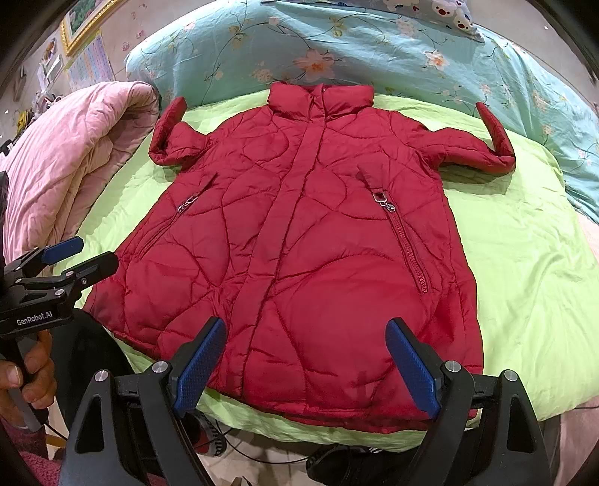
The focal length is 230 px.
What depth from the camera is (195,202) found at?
333 mm

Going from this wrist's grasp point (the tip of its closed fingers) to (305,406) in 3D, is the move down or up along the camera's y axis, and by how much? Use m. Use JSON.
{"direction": "down", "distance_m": 0.100}

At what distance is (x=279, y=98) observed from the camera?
0.459 m

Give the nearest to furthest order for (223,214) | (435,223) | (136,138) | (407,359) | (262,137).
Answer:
(407,359) < (435,223) < (223,214) < (262,137) < (136,138)

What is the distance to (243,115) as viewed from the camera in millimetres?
484

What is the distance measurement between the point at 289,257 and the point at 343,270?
5.9 centimetres

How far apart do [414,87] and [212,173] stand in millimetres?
523

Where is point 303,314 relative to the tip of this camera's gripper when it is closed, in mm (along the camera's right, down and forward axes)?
(-2, 16, 71)

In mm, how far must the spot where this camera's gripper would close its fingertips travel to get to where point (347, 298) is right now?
80

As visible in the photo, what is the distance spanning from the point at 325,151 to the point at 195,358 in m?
0.387

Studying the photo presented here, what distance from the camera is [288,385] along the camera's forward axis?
184mm

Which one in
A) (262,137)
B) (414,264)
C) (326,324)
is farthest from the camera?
(262,137)

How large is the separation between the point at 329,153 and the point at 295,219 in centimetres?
17.4

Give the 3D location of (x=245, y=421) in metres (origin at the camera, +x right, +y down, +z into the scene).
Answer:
(-0.062, 0.179, 0.196)

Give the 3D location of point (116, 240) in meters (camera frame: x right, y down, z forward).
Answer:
(-0.377, -0.030, 0.351)

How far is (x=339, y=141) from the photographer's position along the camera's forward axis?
390 mm

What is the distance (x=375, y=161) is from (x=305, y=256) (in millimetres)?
209

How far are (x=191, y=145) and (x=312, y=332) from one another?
0.445 m

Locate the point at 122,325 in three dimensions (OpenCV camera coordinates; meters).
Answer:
(-0.264, 0.102, 0.249)

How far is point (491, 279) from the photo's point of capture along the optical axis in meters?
0.214

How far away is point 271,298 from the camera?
0.222 meters

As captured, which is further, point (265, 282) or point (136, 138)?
point (136, 138)

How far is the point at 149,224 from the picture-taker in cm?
32.9

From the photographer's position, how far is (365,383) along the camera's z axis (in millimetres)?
161

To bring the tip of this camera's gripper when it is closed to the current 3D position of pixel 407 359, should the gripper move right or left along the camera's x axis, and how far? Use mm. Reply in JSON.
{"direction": "right", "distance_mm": 44}

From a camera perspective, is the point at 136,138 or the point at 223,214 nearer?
the point at 223,214

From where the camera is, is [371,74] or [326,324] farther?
[371,74]
